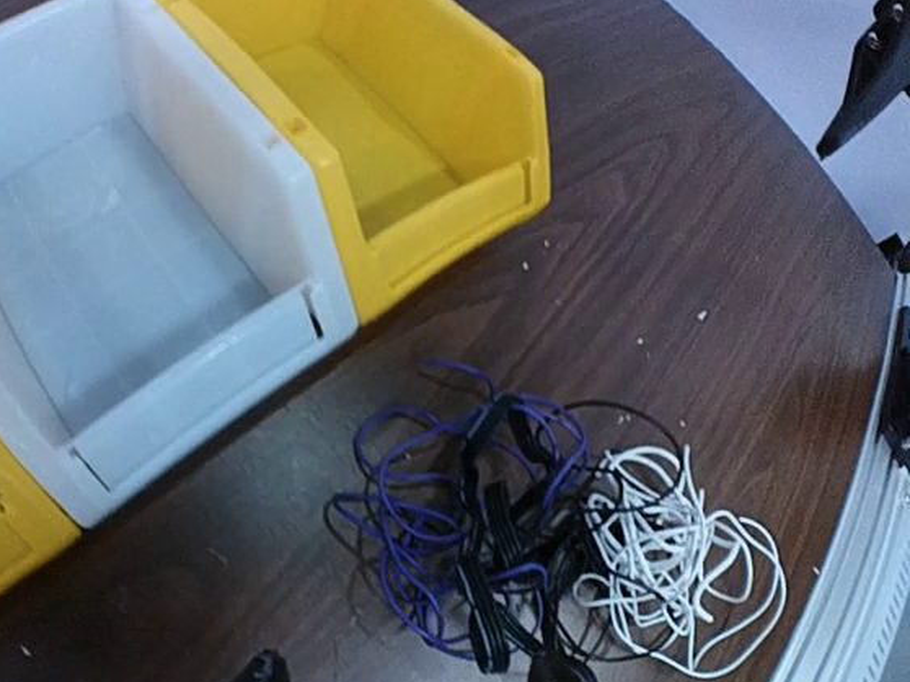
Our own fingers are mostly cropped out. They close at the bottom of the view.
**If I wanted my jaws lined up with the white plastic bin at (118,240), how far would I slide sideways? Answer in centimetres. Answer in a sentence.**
The left/right displacement of the white plastic bin at (118,240) relative to the tool tip is 12.6 centimetres to the left.

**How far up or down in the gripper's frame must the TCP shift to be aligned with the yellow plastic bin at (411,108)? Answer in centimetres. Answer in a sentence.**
The up/down move of the end effector in its own frame that lines it up with the yellow plastic bin at (411,108) is 11.6 centimetres up.

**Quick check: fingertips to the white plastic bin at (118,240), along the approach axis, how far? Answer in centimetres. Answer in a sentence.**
Along the gripper's pointing direction, the white plastic bin at (118,240) lies ahead of the fingertips by 15.5 centimetres.

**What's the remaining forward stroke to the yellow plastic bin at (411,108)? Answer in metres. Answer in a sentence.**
For the fingertips to be even with the yellow plastic bin at (411,108), the arm must advance 0.237 metres.

